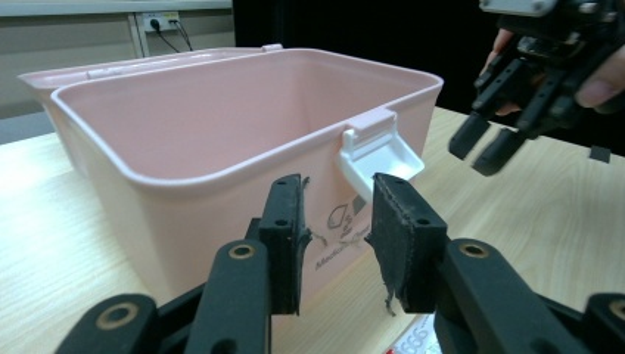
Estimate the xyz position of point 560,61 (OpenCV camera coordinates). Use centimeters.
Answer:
(17.6, -8.2, 22.5)

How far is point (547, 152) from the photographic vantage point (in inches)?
16.70

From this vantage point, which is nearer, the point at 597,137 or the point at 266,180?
the point at 266,180

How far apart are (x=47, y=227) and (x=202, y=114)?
0.164m

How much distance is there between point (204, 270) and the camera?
0.123m

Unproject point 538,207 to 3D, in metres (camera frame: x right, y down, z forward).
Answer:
(0.228, 0.030, 0.321)

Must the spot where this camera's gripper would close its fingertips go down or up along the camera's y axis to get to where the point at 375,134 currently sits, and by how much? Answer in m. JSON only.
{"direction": "up", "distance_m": 0.029}

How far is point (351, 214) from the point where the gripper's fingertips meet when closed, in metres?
0.087

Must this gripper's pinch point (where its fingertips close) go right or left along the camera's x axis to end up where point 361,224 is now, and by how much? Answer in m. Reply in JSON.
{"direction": "right", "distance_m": 0.024}

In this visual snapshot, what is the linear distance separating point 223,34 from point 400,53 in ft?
3.517

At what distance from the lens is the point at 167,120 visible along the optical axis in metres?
0.247

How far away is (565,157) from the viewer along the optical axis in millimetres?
418

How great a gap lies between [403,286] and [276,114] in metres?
0.275

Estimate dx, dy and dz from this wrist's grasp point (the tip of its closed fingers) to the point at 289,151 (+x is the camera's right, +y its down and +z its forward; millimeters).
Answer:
(-19, -18, 20)

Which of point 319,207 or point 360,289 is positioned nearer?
point 319,207

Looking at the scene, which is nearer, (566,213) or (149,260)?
(149,260)

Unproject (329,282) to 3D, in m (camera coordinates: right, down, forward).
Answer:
(0.012, 0.076, 0.230)

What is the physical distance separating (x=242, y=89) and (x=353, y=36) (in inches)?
41.10

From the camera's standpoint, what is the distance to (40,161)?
1.194ft

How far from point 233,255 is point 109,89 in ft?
0.655

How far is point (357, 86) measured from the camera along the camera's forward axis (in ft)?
0.956

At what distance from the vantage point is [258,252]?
0.068 m

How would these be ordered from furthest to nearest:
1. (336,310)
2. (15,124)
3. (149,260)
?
(15,124)
(336,310)
(149,260)

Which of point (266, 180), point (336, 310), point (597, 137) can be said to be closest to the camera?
point (266, 180)

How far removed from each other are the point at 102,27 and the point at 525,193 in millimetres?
1641

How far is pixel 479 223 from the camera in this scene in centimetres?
29.6

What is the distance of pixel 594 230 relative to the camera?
293 millimetres
